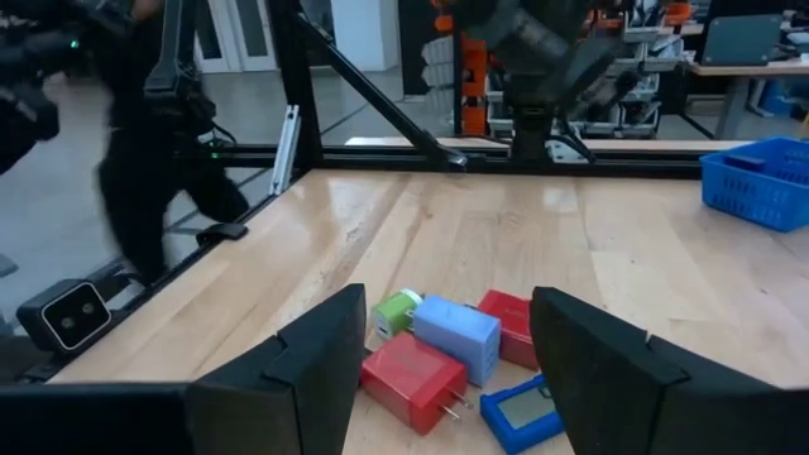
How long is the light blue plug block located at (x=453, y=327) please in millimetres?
66 millimetres
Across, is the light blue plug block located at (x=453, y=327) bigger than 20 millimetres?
yes
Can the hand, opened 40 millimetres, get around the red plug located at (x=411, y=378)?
no
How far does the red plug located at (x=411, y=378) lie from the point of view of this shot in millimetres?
260 millimetres
